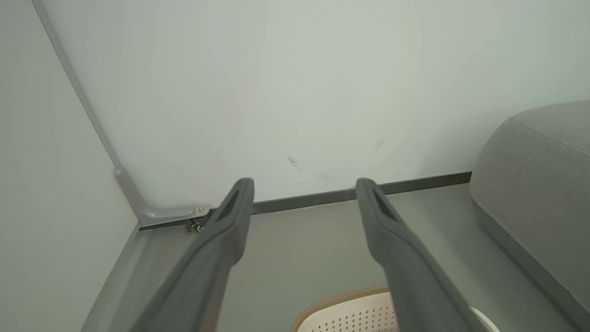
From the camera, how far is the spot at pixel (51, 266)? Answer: 0.500 metres.
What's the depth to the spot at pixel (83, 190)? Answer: Around 0.620 metres.
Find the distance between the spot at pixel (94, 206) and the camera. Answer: The spot at pixel (94, 206) sits about 0.646 metres away.
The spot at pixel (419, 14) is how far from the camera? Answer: The spot at pixel (419, 14) sits about 0.612 metres away.
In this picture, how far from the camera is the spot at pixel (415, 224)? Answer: Estimated at 0.759 metres.
